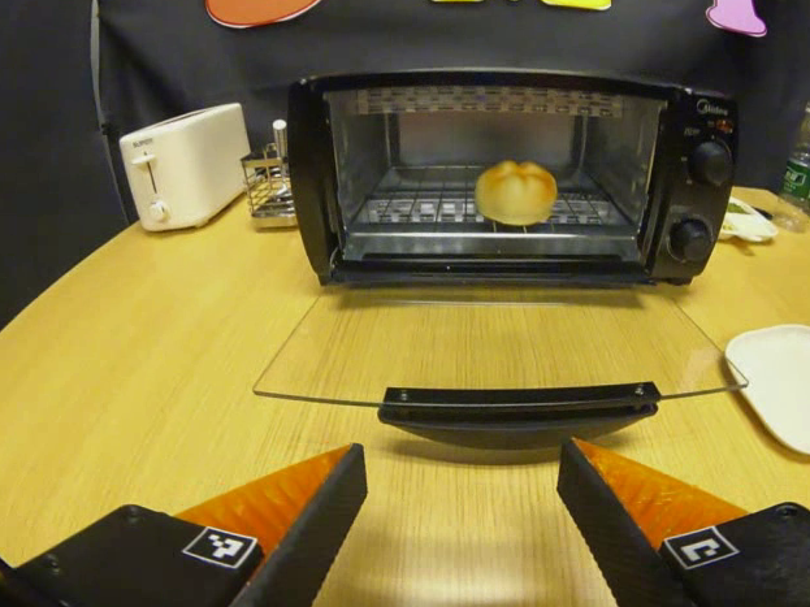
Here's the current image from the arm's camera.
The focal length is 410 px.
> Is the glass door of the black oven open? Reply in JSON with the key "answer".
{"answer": "yes"}
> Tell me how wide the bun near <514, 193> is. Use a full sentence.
The span of the bun near <514, 193> from edge to edge is 0.066 metres.
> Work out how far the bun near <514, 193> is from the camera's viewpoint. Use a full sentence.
The range from the camera to the bun near <514, 193> is 0.320 metres.
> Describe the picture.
A two-fingered gripper faces an open black toaster oven with a bun inside, on a wooden table with a white toaster and a white plate nearby.
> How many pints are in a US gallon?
There are 8 pints in a US gallon.
